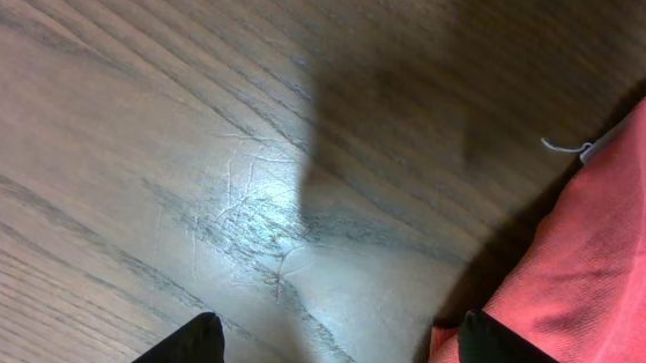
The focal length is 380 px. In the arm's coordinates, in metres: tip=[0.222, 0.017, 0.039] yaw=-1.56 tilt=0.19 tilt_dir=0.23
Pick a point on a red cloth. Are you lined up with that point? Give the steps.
Red cloth: at (601, 294)
Where the gripper would land: (344, 249)
Offset right in the picture: about 0.097 m
Offset up in the picture: about -0.012 m
Picture right, in the arm's axes = (cos(yaw), sin(yaw)) = (cos(-1.56), sin(-1.56)) = (0.011, -1.000)
Picture up, in the arm's axes = (-sin(yaw), cos(yaw)) = (1.000, 0.011)
Move = offset right * picture right + offset up * picture up = 0.097 * (0.011, -1.000) + (-0.012) * (1.000, 0.011) = (-0.011, -0.097) m
Target = tip + move = (0.222, 0.017) + (-0.011, -0.097) = (0.211, -0.080) m
Length of the move = sqrt((-0.011)^2 + (-0.097)^2) = 0.098 m
Lined up (within 0.02 m)? 0.098 >= 0.02, so no
